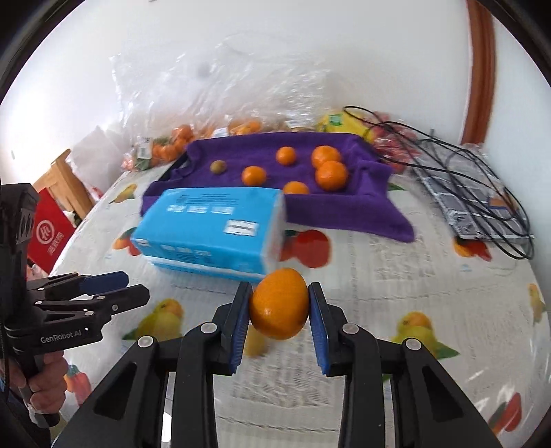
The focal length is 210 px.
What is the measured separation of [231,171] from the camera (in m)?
0.355

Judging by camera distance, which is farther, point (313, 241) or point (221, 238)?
point (313, 241)

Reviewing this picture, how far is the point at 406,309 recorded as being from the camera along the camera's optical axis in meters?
0.169

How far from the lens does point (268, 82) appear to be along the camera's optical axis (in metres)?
0.352

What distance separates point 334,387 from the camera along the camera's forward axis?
130 millimetres

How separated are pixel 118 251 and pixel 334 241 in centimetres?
30.9

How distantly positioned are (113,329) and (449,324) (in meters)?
0.360

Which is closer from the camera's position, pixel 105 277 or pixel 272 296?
pixel 272 296

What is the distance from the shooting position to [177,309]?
0.630ft

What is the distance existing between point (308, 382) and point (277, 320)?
8.9 centimetres

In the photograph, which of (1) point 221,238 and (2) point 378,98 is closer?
(1) point 221,238

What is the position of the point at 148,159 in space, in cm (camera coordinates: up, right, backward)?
(18.1, -31.5, -41.8)

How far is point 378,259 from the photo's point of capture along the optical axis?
0.692 ft

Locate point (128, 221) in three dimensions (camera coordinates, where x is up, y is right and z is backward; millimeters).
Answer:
(24, -265, -303)

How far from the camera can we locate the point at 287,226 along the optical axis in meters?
0.256

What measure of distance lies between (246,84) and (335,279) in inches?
15.72

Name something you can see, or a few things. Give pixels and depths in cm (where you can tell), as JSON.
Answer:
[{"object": "brownish fruit", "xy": [218, 167], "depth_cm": 34.2}, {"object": "purple towel", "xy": [331, 210], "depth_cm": 23.5}, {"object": "red bag", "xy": [48, 234]}, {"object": "black wire rack", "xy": [472, 179]}]

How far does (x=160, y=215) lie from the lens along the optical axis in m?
0.202
